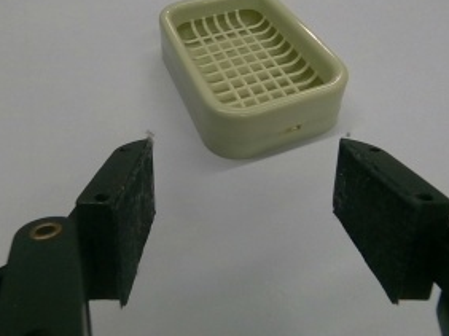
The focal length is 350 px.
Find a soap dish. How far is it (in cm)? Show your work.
Position in the image: (253, 74)
Opposite edges: (183, 98), (316, 36)
Apparent span = sqrt((316 - 183)^2 + (98 - 36)^2) = 147 px
Physical span ≈ 9.0 cm
Distance = focal length * physical span / apparent span = 350 * 9.0 / 147 = 21.4 cm
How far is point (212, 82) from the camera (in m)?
0.217
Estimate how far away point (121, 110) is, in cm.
22.1
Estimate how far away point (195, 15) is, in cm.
24.5
